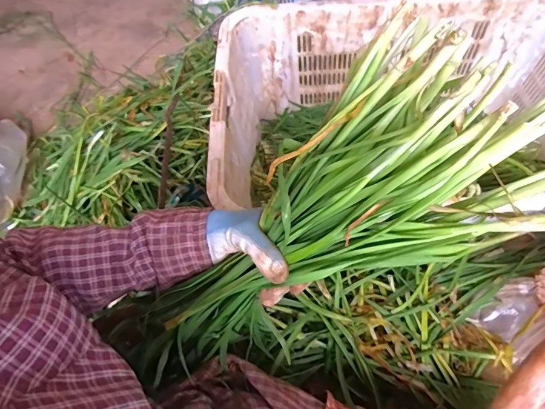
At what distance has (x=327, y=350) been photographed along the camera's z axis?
51.1 centimetres

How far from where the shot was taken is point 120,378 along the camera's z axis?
269 millimetres

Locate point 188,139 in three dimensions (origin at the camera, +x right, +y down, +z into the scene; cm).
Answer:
(-17.9, -14.1, 78.5)

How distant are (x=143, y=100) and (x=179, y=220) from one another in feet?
1.895

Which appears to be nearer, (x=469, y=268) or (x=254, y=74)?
(x=469, y=268)

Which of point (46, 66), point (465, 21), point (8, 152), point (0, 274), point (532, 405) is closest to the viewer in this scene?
point (532, 405)

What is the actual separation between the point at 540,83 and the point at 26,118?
1.327 metres

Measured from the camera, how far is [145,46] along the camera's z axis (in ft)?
4.027

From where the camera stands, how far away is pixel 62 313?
0.254 m

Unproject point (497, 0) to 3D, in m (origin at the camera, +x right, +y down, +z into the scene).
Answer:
(0.437, -0.395, 0.648)

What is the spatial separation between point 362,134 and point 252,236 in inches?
4.99

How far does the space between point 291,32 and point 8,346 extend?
675 mm

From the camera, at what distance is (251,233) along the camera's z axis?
31.6 cm

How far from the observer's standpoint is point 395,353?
502 mm

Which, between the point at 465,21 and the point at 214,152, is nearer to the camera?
the point at 214,152

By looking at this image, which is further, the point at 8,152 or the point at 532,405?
the point at 8,152

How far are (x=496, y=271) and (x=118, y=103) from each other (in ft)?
2.724

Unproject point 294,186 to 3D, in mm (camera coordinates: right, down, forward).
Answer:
(19, -15, 296)

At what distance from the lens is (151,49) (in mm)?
1231

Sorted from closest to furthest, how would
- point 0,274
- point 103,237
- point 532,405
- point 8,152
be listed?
point 532,405 < point 0,274 < point 103,237 < point 8,152

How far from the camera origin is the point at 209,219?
35.0 cm

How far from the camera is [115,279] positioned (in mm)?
362

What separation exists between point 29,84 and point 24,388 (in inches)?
47.62
